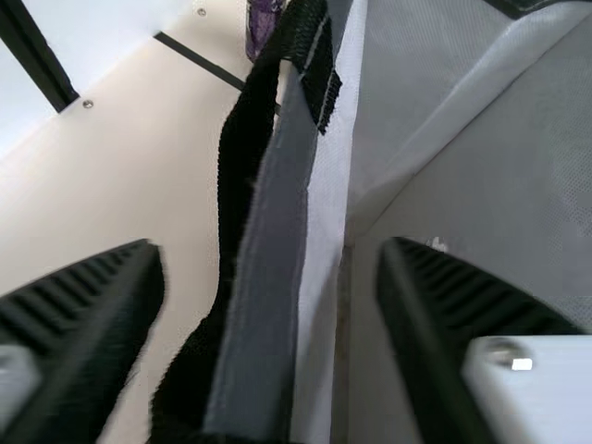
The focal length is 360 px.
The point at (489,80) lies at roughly 21 cm from the camera.
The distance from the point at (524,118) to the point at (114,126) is 50 cm.
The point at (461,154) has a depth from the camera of 27 cm.
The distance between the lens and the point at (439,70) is 20 cm.
